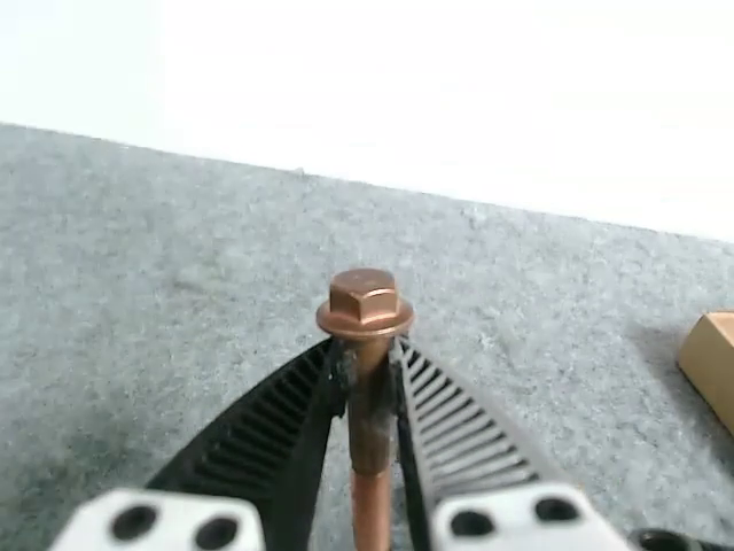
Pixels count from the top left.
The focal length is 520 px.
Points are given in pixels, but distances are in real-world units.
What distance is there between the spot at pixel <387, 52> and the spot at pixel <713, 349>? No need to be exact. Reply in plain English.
About 308 mm, straight-line.
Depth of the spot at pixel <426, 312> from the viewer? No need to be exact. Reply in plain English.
342 mm or so.
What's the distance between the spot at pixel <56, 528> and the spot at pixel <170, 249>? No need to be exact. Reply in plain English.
I'd say 188 mm.
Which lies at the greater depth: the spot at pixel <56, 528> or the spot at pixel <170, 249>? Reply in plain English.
The spot at pixel <170, 249>.
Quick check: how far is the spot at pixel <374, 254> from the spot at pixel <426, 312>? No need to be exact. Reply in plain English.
It's about 70 mm.
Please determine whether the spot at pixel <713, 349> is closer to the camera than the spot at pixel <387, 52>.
Yes
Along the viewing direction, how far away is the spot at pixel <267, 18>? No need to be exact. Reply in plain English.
The camera is 390 mm from the spot at pixel <267, 18>.
